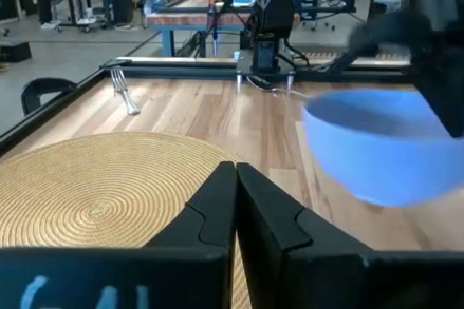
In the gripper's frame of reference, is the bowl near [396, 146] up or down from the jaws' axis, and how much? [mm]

down by 47 millimetres

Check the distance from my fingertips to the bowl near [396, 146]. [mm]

about 194 millimetres

